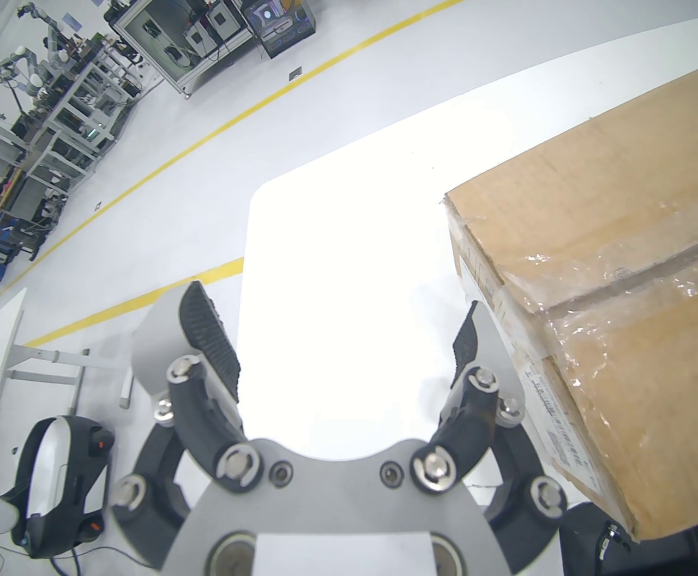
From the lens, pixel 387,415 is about 0.33 meters away.
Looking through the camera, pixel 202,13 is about 2.13 meters away.
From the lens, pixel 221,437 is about 0.07 meters away.
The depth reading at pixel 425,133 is 0.44 meters.
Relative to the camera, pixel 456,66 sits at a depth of 1.27 meters.
